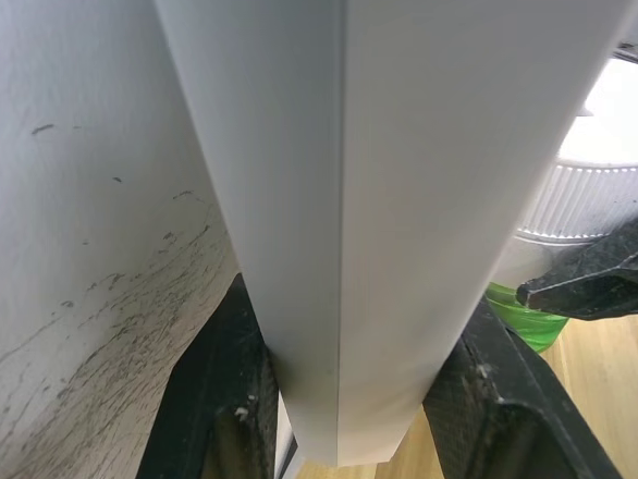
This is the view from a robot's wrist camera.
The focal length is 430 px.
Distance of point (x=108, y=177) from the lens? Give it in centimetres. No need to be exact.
Roughly 7 cm.

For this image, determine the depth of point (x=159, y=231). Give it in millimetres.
Maybe 87 mm.

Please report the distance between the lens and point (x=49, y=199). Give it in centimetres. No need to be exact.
Point (x=49, y=199) sits about 6 cm away.

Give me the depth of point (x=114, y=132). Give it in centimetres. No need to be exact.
Depth: 7 cm.

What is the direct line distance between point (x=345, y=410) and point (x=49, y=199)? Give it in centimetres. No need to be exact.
Straight line: 6 cm.

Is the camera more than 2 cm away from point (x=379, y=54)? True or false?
true

